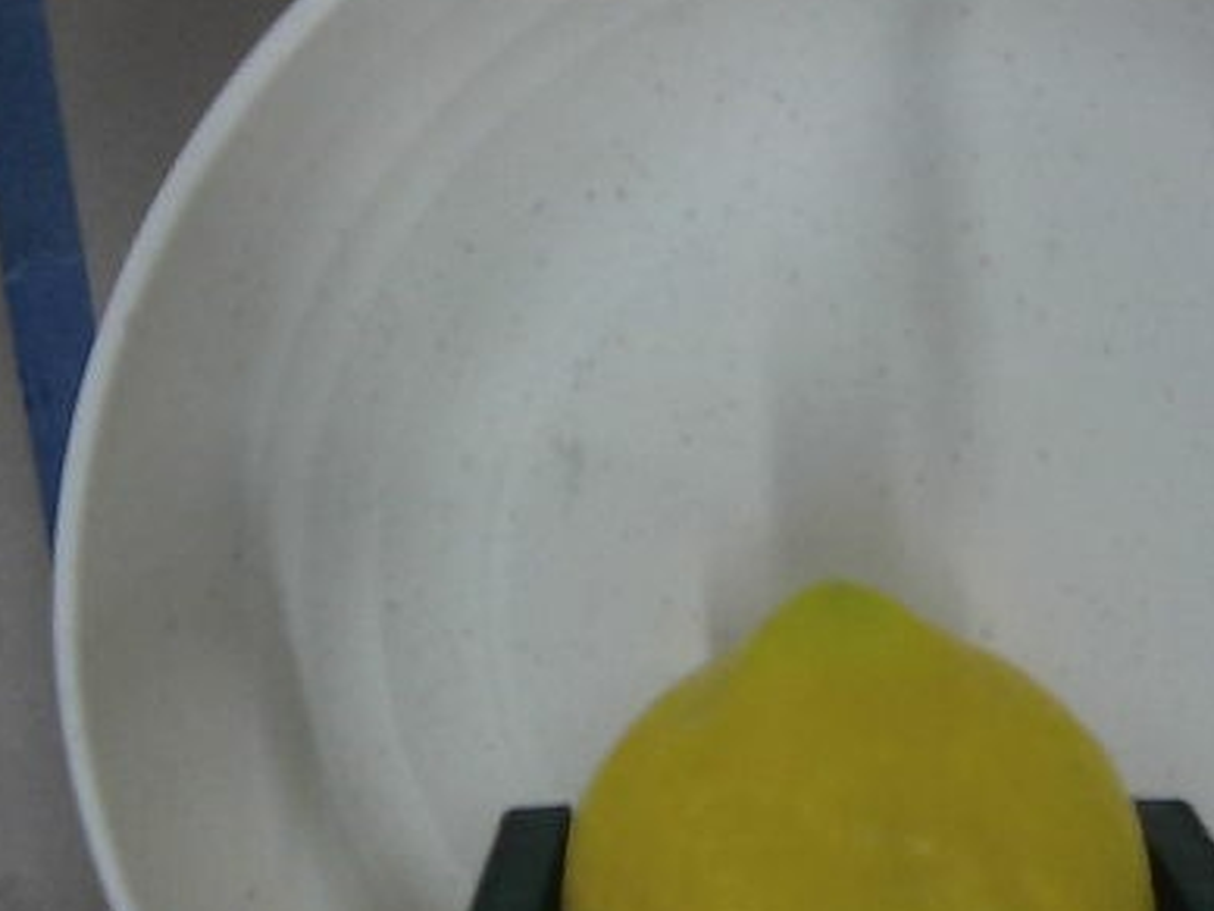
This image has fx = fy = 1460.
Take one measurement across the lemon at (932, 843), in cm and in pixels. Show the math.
Physical size ≈ 5.3 cm
Edges: (571, 843), (1140, 843)
Size in pixels = 1140 - 571 = 569 px
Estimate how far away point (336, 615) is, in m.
0.172
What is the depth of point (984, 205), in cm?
16.2
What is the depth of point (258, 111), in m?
0.140
